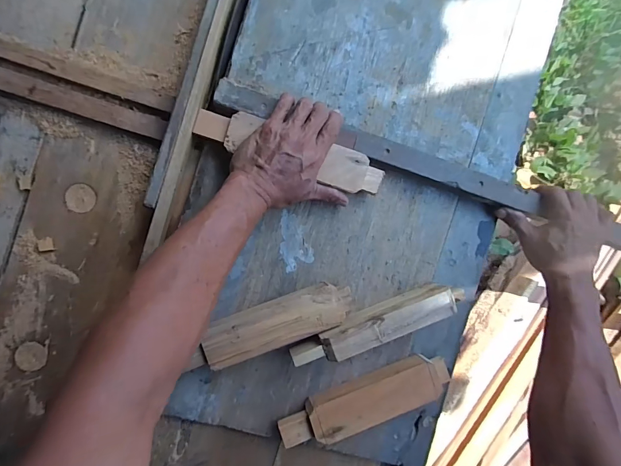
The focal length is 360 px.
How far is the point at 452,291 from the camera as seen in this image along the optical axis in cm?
45.2

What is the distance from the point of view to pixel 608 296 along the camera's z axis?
2.778 feet

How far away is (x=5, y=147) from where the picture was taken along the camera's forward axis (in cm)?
40.9

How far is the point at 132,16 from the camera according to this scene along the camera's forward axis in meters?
0.430

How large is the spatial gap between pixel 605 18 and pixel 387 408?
49.50 inches

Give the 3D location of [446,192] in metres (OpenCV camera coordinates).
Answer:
(0.184, -0.055, 0.495)

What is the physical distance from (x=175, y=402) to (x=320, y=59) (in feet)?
1.552

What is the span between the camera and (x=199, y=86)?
1.313ft

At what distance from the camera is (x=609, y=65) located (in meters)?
0.985

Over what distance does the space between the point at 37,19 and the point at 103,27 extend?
0.074 metres

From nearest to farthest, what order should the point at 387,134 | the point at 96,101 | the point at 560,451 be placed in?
1. the point at 560,451
2. the point at 96,101
3. the point at 387,134

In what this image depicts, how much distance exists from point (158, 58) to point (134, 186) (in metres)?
0.159

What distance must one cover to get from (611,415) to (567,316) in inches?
4.37

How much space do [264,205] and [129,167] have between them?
7.20 inches

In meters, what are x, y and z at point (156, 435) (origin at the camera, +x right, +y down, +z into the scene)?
(-0.196, 0.258, 0.452)

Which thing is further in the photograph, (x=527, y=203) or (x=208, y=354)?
(x=527, y=203)

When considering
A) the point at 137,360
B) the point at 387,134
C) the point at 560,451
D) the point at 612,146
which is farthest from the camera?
the point at 612,146

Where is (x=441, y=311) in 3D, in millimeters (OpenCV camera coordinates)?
(158, 95, 441)

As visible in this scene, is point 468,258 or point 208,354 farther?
point 468,258

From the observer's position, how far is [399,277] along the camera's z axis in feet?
1.598

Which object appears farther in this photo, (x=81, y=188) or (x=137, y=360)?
(x=81, y=188)

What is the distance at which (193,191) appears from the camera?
1.439ft

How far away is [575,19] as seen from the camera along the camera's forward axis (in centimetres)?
105.2
